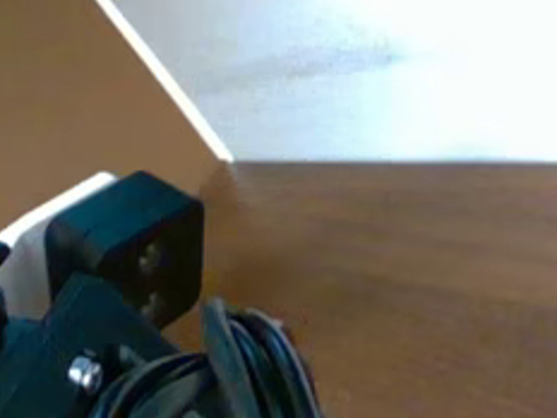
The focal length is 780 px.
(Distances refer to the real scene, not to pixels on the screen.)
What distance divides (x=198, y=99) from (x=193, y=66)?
0.063 metres

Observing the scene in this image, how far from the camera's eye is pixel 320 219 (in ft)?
2.862

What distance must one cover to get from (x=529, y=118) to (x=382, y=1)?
0.157 m

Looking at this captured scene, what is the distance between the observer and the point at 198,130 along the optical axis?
112.6cm

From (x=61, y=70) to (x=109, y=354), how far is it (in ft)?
2.993

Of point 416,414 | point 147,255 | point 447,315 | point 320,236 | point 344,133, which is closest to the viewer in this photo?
point 147,255

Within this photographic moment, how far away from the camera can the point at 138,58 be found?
106.9cm

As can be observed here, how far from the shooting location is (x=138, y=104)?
1070mm

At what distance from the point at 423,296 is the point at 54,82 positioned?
567 millimetres

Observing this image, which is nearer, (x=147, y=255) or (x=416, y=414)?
(x=147, y=255)

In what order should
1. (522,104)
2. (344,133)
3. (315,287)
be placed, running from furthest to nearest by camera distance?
(344,133) → (315,287) → (522,104)

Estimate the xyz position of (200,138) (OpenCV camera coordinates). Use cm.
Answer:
(-11.3, -10.0, 112.6)

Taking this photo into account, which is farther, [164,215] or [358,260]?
[358,260]

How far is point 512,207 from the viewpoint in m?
0.718

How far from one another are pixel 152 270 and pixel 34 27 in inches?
33.30

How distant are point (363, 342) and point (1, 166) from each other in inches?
20.98

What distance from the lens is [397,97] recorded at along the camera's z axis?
81.0 centimetres

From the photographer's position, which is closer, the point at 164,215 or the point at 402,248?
the point at 164,215

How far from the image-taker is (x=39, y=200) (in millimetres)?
991

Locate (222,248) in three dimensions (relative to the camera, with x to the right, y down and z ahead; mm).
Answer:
(-69, 47, 943)

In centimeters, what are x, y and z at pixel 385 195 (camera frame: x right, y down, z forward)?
(10.1, -1.2, 83.9)

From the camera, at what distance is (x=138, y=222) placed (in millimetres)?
219

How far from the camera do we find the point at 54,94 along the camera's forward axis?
1.000 metres
